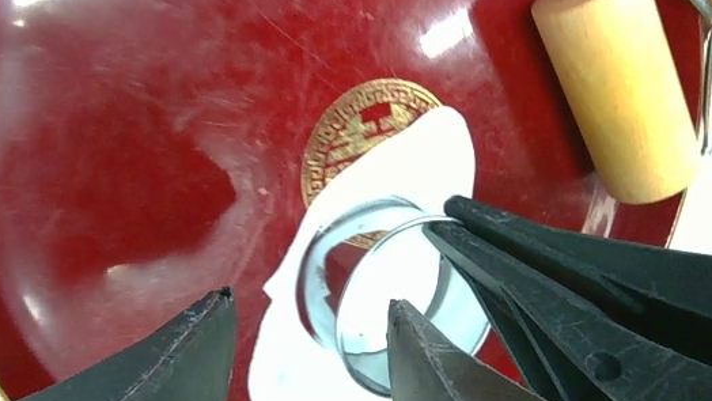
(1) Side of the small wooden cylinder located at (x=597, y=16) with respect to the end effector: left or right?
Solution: right
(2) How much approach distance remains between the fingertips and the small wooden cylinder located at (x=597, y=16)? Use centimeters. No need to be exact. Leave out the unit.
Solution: 11
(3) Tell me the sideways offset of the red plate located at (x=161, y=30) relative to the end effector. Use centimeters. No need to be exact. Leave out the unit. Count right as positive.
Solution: -5
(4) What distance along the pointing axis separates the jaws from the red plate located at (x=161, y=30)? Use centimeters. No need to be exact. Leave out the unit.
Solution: 9
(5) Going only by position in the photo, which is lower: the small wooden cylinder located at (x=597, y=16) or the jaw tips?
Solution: the jaw tips
